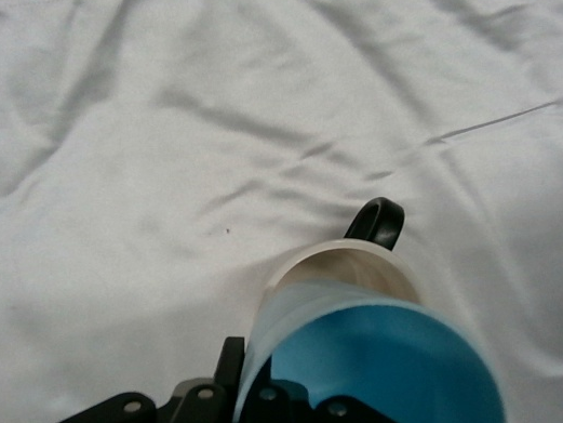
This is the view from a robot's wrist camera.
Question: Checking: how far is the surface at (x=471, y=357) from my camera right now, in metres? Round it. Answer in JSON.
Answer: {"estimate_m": 0.14}

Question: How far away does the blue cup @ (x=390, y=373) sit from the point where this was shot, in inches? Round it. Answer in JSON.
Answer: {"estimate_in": 7}

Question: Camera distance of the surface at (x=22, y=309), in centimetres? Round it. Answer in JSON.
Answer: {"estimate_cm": 29}

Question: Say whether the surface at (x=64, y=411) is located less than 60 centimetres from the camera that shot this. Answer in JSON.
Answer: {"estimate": true}

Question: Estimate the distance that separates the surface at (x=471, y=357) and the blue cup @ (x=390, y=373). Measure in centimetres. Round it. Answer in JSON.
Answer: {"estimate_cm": 5}

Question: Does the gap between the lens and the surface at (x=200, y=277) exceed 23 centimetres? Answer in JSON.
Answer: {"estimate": true}

